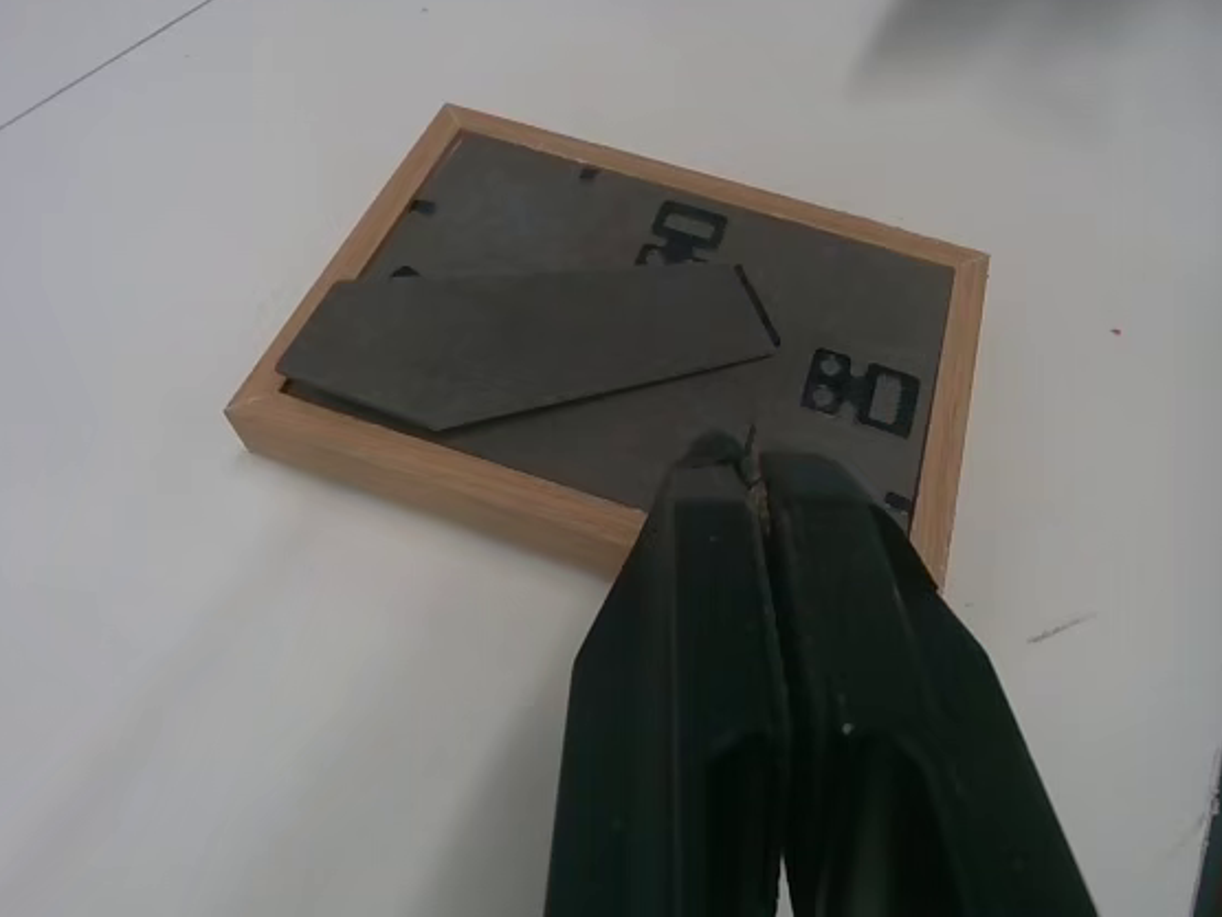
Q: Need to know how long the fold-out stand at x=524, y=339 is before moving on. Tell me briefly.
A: About 10 centimeters, I think.
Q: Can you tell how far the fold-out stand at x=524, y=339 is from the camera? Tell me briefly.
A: About 17 centimeters.
